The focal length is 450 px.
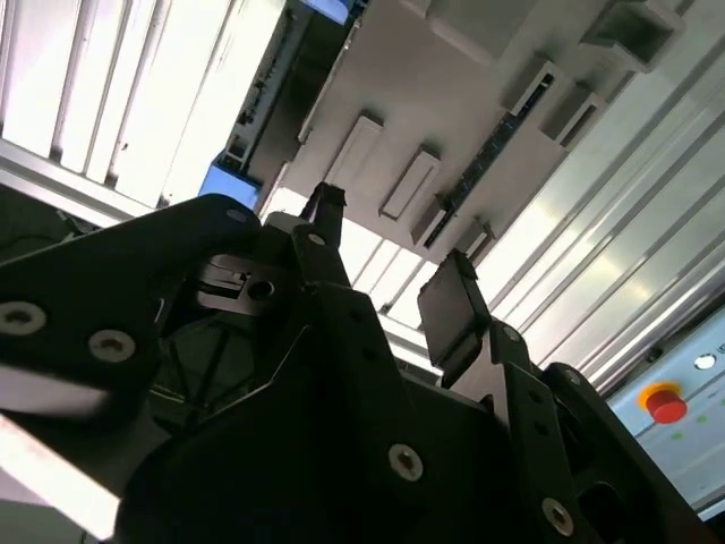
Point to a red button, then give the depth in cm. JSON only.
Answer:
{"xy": [663, 401], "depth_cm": 38.8}

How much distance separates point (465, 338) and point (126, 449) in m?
0.09

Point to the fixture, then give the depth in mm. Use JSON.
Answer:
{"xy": [453, 68], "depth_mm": 285}

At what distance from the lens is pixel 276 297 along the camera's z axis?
0.10m

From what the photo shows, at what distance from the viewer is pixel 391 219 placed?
1.075ft

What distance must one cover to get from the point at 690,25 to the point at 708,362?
27.1 centimetres

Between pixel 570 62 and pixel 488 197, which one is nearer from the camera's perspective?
pixel 570 62

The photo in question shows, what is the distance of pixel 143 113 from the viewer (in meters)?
0.31

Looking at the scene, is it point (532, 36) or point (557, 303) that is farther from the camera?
point (557, 303)

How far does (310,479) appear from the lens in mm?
64

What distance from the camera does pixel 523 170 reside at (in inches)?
12.70

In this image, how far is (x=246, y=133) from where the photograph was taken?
16.1 centimetres

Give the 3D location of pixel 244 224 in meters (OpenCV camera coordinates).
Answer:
(-0.026, -0.010, 0.103)

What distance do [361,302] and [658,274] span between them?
377mm

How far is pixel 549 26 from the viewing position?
273 millimetres

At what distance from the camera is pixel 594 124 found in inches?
12.25

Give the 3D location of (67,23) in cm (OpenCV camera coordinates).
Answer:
(-18.4, -15.5, 27.9)

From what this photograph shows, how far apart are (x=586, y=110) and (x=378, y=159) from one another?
135mm

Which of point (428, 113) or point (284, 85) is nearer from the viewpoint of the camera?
point (284, 85)
